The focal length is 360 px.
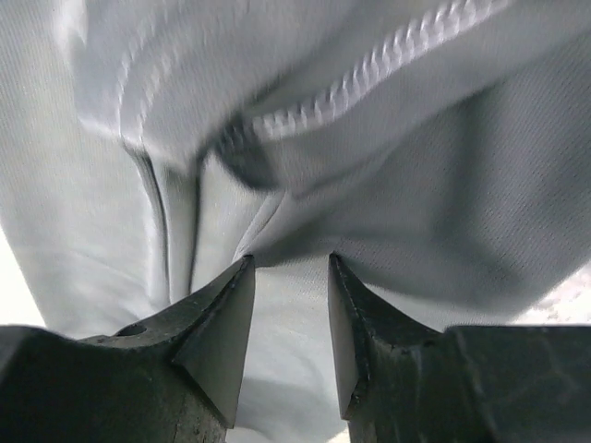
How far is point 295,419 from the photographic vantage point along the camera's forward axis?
27.8 cm

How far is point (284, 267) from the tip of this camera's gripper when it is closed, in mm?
10

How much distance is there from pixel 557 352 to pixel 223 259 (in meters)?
0.147

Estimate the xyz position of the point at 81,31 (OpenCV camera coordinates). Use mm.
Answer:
(-67, -57, 108)

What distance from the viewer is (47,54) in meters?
0.119

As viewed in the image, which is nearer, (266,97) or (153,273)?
(266,97)

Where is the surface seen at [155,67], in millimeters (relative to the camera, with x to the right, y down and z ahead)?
(-43, -45, 106)

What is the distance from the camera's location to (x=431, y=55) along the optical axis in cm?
9.3

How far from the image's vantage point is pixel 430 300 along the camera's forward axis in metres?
0.151

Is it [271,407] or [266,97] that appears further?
[271,407]

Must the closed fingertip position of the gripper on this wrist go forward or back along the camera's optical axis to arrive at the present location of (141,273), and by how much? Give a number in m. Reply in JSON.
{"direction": "forward", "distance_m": 0.048}

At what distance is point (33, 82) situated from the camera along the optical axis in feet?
0.420

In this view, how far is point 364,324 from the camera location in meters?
0.080

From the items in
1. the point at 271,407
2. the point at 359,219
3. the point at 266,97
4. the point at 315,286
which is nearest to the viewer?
the point at 266,97

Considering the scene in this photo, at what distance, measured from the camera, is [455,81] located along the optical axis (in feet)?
0.316

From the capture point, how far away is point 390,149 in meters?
0.115

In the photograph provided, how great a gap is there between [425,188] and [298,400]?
0.191m

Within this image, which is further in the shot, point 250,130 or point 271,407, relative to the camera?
point 271,407

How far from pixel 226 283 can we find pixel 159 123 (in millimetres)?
56

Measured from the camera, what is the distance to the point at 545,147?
0.328ft

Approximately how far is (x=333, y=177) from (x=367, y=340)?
67 mm

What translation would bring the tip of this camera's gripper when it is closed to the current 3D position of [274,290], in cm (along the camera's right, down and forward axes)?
(-0.8, 1.4, 1.9)

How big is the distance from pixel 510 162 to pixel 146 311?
21.0 centimetres

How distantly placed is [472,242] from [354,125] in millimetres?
61

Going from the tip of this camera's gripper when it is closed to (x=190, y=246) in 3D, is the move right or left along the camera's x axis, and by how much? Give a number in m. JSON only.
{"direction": "left", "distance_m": 0.046}

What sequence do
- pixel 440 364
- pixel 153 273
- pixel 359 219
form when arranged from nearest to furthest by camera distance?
pixel 440 364, pixel 359 219, pixel 153 273

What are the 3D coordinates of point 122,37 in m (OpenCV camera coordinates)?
(-0.052, -0.053, 0.104)
